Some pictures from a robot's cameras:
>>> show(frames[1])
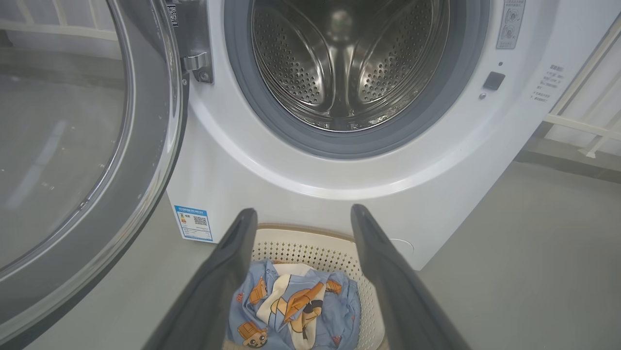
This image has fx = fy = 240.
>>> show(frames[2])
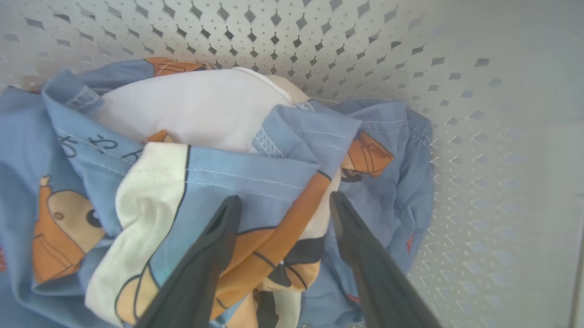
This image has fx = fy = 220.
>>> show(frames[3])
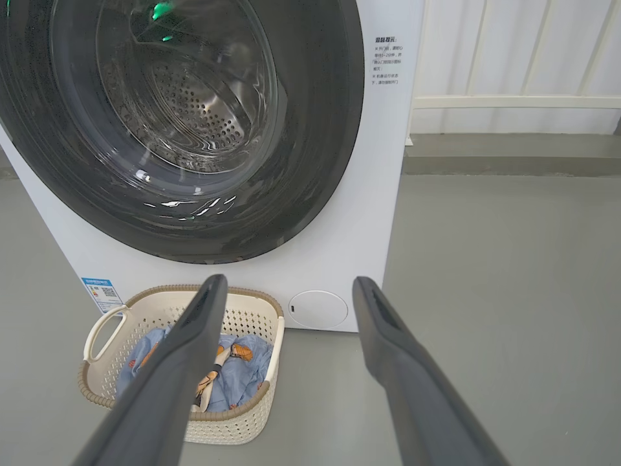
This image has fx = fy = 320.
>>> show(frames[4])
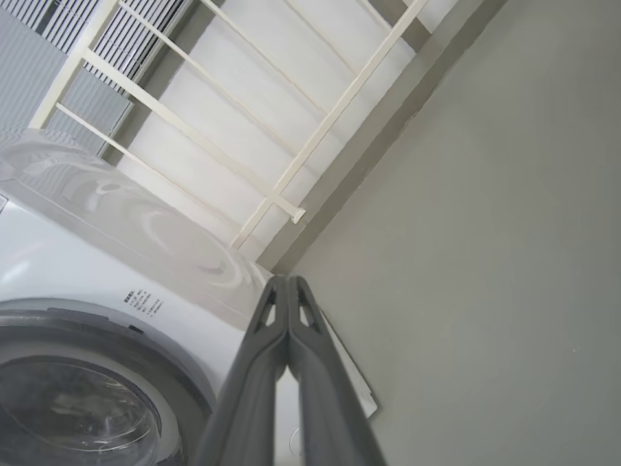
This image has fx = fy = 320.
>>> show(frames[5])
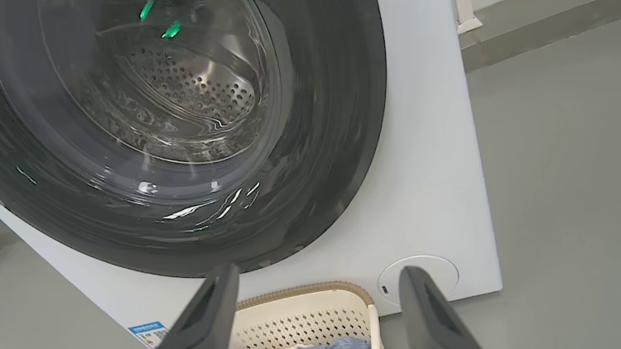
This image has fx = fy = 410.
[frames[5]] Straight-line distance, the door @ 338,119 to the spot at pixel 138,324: forty-eight centimetres.
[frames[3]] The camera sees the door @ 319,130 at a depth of thirty-four centimetres.
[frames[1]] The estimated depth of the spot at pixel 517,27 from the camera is twenty-seven centimetres.
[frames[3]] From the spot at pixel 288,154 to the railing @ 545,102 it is one hundred eleven centimetres.
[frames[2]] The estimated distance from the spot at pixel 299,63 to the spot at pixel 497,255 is thirteen centimetres.
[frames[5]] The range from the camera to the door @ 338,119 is thirty-six centimetres.
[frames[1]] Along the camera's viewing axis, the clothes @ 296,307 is thirty-nine centimetres out.
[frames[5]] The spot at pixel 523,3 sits one hundred fifteen centimetres from the camera.
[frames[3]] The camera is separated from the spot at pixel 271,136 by thirty-nine centimetres.
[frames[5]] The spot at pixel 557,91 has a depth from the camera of eighty-nine centimetres.
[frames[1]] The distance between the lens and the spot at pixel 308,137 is thirty-eight centimetres.
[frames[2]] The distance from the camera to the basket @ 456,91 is ten centimetres.
